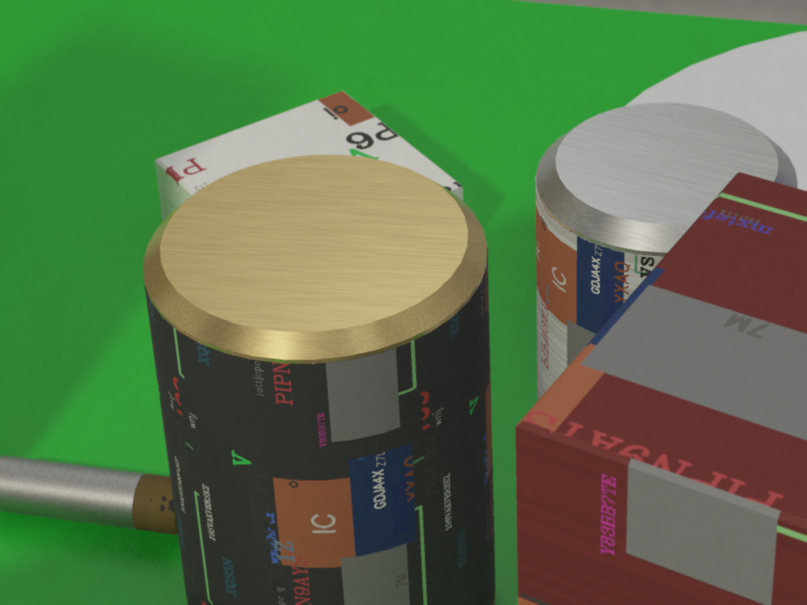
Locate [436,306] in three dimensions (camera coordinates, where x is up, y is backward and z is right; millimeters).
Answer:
(-1, -468, 7)

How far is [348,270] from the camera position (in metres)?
0.477

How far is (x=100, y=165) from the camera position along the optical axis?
0.716 metres

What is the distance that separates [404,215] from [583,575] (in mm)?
198

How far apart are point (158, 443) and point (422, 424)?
5.71 inches

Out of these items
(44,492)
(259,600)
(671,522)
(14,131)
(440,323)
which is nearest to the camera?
(671,522)

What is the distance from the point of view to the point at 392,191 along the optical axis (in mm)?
500

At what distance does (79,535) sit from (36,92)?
22.2 centimetres

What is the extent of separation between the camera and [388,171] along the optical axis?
1.661 feet

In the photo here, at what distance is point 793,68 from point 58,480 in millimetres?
276

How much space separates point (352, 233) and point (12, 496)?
0.461ft

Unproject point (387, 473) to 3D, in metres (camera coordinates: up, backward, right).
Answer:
(-0.036, -0.481, -0.003)

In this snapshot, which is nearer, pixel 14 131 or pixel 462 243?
pixel 462 243

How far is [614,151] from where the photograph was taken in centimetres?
46.5

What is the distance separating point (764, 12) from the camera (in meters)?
2.472

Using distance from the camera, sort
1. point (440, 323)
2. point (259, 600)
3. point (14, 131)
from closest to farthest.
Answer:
point (440, 323), point (259, 600), point (14, 131)

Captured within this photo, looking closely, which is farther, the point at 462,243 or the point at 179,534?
the point at 179,534

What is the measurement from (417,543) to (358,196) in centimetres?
7.7

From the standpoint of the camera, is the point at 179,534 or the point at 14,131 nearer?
the point at 179,534

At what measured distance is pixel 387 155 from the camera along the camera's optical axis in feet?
2.191

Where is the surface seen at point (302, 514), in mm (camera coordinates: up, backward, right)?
(-45, -485, -22)

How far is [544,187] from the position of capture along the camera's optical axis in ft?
1.511

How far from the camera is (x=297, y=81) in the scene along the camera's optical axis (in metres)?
0.752
